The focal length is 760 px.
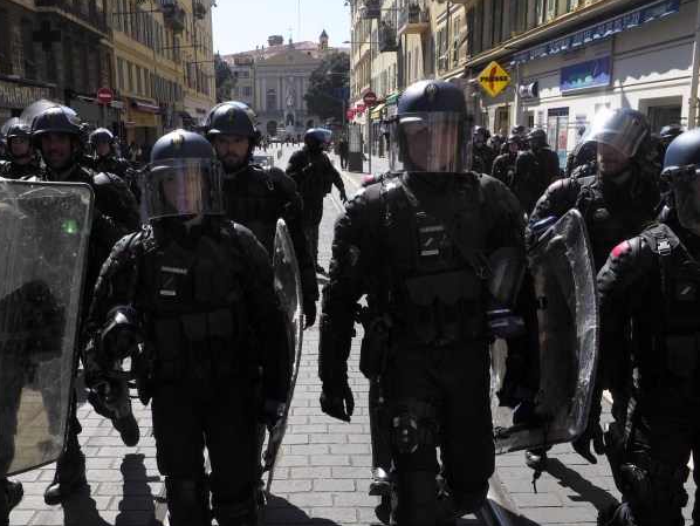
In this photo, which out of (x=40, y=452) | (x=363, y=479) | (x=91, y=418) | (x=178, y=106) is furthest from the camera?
(x=178, y=106)

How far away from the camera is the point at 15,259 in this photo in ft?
9.04

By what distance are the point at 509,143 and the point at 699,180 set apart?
38.6 ft

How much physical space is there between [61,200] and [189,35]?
64282 mm

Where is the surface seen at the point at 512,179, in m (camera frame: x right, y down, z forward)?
(2.47, -1.26, 12.06)

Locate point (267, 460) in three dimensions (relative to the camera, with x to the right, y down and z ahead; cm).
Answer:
(-35, 84, 318)

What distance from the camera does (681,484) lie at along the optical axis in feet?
9.47

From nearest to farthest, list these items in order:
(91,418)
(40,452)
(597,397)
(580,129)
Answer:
1. (40,452)
2. (597,397)
3. (91,418)
4. (580,129)

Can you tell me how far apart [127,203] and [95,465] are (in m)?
1.58

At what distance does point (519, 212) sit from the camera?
10.2 feet

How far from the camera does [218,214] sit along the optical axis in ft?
10.0

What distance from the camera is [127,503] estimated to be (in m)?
3.92

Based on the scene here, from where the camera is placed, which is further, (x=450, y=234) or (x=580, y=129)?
(x=580, y=129)

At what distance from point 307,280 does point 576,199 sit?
163 centimetres

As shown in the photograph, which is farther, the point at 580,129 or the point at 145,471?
the point at 580,129

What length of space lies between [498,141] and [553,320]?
46.4 feet

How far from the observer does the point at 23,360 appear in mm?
2807

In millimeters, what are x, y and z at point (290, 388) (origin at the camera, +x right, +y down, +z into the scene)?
(-238, 502, 3017)

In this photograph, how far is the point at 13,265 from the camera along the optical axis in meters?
2.75

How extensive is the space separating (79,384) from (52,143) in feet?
8.65

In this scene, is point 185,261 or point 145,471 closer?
point 185,261

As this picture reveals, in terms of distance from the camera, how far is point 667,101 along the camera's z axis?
13.9 meters

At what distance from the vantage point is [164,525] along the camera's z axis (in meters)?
3.68
